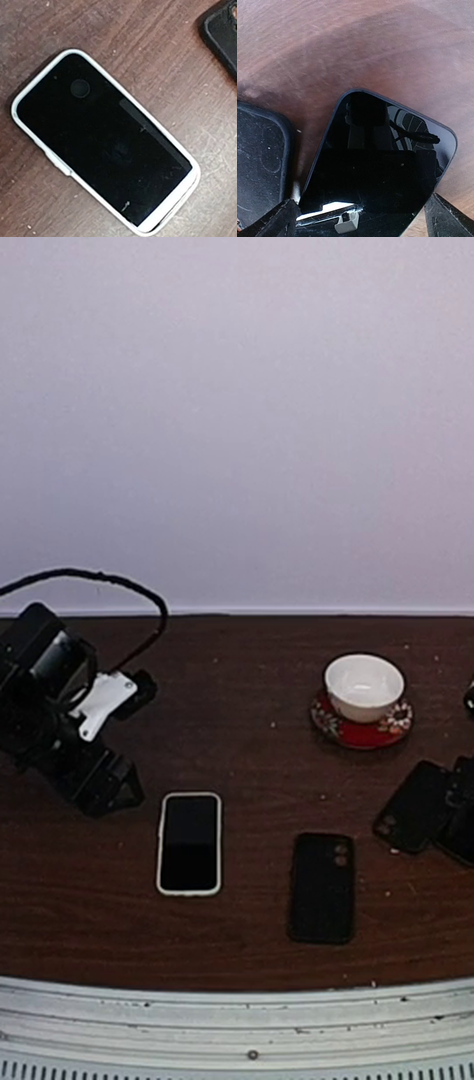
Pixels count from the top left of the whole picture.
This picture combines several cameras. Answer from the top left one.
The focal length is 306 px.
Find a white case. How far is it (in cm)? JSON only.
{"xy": [107, 141], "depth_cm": 23.0}
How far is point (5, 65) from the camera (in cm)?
24.1
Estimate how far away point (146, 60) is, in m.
0.251
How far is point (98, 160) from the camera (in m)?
0.229
